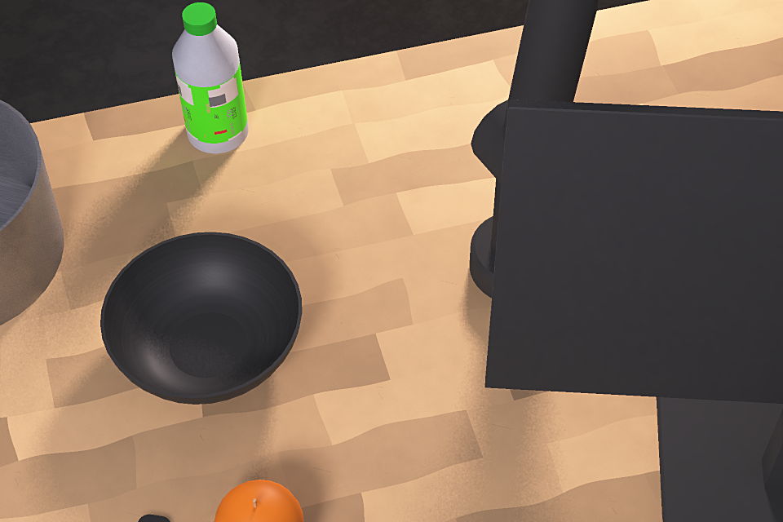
Query: Which is nearer to us in this shot, pixel (246, 303) or pixel (645, 381)? Reply in plain English.
Result: Going with pixel (645, 381).
Query: Compute the depth of the bowl seen at (201, 317) in camera coordinates. Reply in plain English.
Result: About 1.25 meters from the camera.
Query: Next: depth of the bottle seen at (210, 82) minus depth of pixel (255, 502). Reply in plain English.
Result: My estimate is 0.23 meters.
Query: depth of pixel (696, 15)
Reply in plain English.
Result: Roughly 1.48 meters.
Query: Which one is closer to the lens, pixel (598, 201) or pixel (201, 391), in this image? Reply in plain English.
Result: Pixel (598, 201).
Query: Report the depth value at pixel (304, 161). Reply in plain English.
Result: 1.36 meters from the camera.
